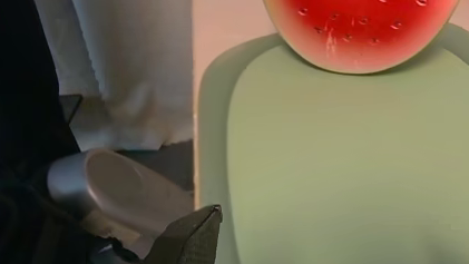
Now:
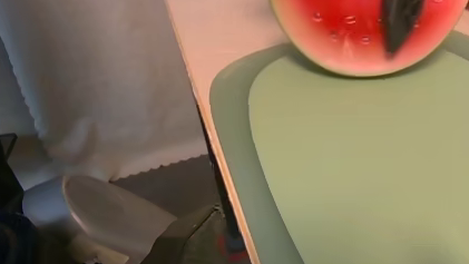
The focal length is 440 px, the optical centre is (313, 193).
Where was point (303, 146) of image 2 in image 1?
[277, 140]
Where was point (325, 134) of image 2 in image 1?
[302, 130]
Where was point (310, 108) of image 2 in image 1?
[294, 103]
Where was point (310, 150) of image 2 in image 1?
[282, 145]
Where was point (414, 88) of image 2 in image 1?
[405, 89]
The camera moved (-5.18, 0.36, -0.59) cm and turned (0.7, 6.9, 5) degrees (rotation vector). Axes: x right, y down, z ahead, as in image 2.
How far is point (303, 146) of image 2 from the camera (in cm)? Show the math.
In image 1: (277, 140)
Lens distortion: small
Without the rotation = (277, 140) rotated by (-0.7, -6.9, -5) degrees = (219, 150)
Disparity in x = 219 - 303 = -84 px
Pixels from centre = 219 - 313 = -94 px
Depth = (focal length · move right - pixels from centre · move ahead) / disparity = (440 · (-5.18) - (-94) · (-0.59)) / (-84) = (-2279.2 - 55.46) / (-84) = -2334.66 / (-84) = 27.8 cm
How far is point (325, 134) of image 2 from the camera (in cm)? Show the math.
In image 1: (302, 130)
Lens distortion: small
Without the rotation = (302, 130) rotated by (-0.7, -6.9, -5) degrees = (243, 138)
Disparity in x = 243 - 325 = -82 px
Pixels from centre = 243 - 313 = -70 px
Depth = (focal length · move right - pixels from centre · move ahead) / disparity = (440 · (-5.18) - (-70) · (-0.59)) / (-82) = (-2279.2 - 41.3) / (-82) = -2320.5 / (-82) = 28.3 cm
